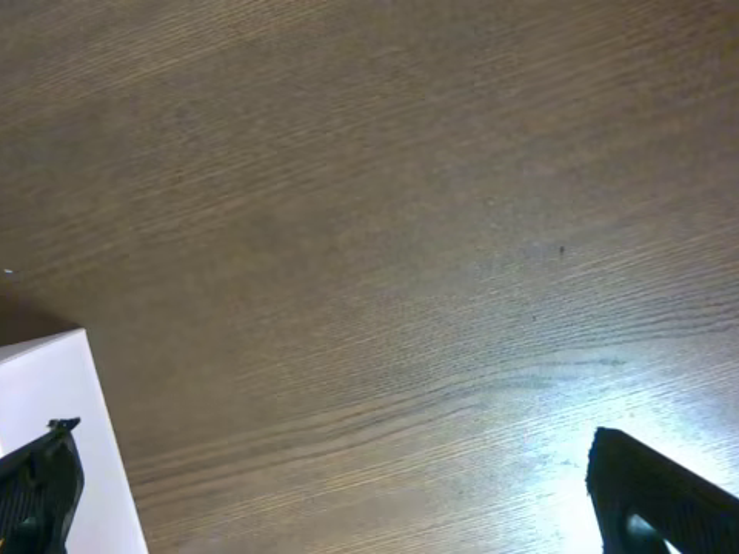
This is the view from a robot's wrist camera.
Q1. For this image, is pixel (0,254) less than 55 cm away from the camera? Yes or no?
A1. Yes

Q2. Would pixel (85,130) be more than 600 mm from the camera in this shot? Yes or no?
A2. No

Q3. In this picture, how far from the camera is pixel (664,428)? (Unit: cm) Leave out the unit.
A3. 34.9

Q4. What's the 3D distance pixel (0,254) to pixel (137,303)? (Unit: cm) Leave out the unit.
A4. 9.8

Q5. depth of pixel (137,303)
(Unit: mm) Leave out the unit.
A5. 317

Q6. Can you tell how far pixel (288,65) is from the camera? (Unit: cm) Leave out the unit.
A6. 30.9

